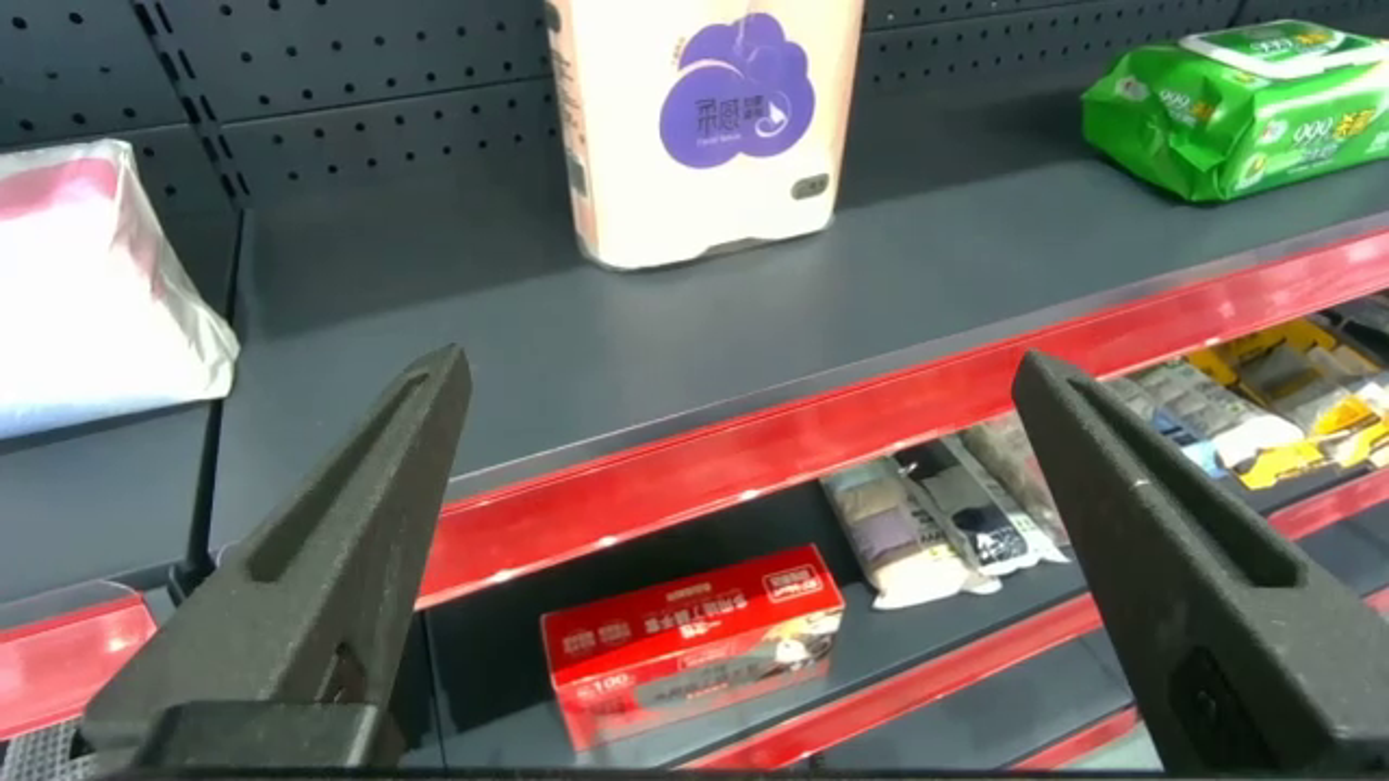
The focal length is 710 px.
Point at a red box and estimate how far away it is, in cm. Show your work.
Pixel: (673, 649)
Edges: (553, 686), (839, 597)
Span in the image = sqrt((839 - 553)**2 + (686 - 597)**2) = 300 px
Real span ~ 24.2 cm
Depth = focal length * real span / span in the image = 710 * 24.2 / 300 = 57.3 cm
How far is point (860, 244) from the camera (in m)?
0.429
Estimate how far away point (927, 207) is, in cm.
46.2
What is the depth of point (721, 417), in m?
0.327
